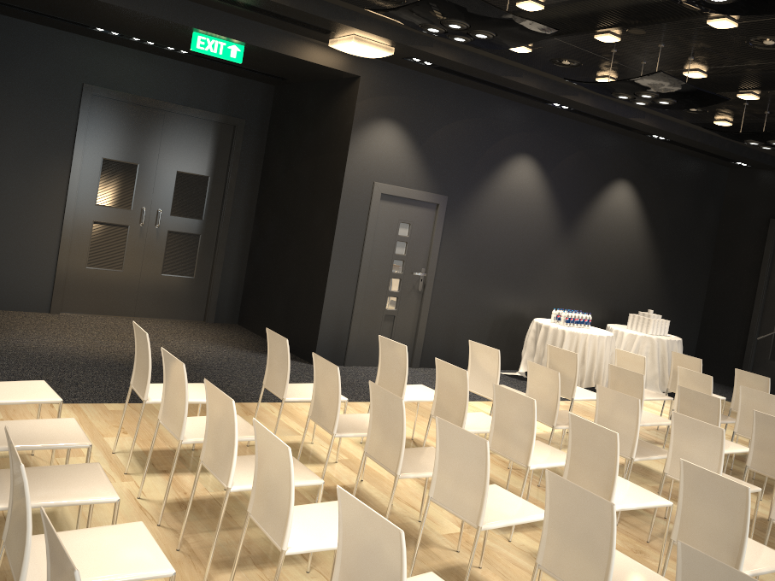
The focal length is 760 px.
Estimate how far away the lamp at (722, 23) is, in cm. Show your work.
Opposite edges: (706, 22), (738, 23)
Real span ≈ 23.6 cm
Apparent span = sqrt((738 - 706)^2 + (23 - 22)^2) = 32 px
Depth = focal length * real span / apparent span = 760 * 23.6 / 32 = 560.5 cm
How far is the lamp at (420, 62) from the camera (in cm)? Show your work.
Opposite edges: (407, 58), (431, 65)
Real span ≈ 27.8 cm
Apparent span = sqrt((431 - 407)^2 + (65 - 58)^2) = 25 px
Depth = focal length * real span / apparent span = 760 * 27.8 / 25 = 845.1 cm
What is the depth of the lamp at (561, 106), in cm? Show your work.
Opposite edges: (550, 102), (572, 109)
Real span ≈ 29.0 cm
Apparent span = sqrt((572 - 550)^2 + (109 - 102)^2) = 23 px
Depth = focal length * real span / apparent span = 760 * 29.0 / 23 = 958.3 cm
